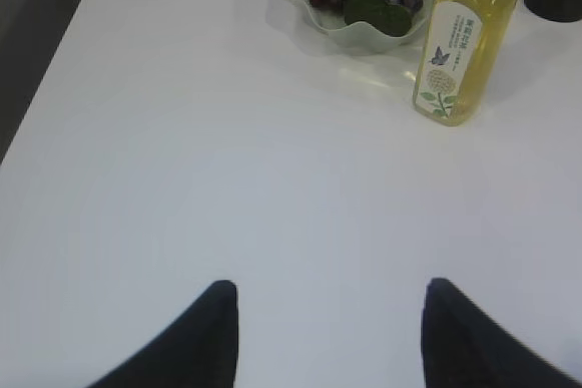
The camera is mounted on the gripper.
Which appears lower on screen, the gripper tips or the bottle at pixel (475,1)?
The gripper tips.
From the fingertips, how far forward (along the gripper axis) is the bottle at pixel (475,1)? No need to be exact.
11 inches.
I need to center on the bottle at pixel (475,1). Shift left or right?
Right.
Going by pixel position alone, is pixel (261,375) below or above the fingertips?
Below.
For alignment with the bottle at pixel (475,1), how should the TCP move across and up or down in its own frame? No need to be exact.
Right: 4 inches; up: 3 inches.
